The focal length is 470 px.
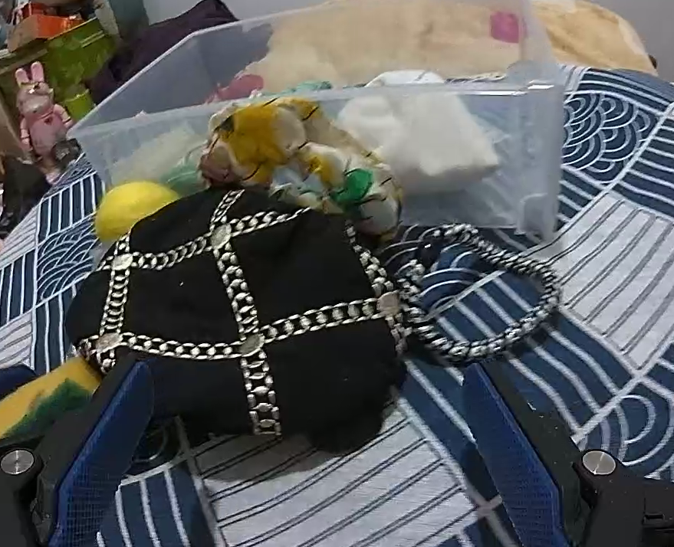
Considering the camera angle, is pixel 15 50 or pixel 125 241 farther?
pixel 15 50

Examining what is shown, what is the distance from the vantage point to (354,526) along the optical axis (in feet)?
0.416

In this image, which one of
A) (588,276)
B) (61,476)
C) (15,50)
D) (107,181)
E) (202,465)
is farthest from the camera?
(15,50)

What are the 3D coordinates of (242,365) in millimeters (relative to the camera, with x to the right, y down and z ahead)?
(-29, 28, 141)

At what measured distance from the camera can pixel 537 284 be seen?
0.592 ft

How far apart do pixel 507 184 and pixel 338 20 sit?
0.638 feet

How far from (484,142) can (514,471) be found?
0.129 meters

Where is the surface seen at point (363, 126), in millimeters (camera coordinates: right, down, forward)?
(11, -59, 183)

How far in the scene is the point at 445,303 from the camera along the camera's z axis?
0.183 m

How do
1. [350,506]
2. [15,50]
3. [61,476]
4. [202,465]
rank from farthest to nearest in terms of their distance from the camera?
[15,50], [202,465], [350,506], [61,476]

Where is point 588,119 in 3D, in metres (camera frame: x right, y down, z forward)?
(0.152, -0.089, 0.244)

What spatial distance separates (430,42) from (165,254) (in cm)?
24.0

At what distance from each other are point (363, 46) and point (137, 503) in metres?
0.314

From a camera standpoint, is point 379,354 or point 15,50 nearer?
point 379,354

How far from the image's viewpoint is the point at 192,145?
0.215 meters

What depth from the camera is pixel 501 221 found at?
20.2cm

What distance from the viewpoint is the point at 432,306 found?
0.183 m

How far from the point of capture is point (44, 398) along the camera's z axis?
13.7cm

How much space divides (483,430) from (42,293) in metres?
0.269

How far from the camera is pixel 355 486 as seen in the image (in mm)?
137

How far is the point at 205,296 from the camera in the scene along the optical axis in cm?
16.1

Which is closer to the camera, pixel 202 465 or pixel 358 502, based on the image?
pixel 358 502
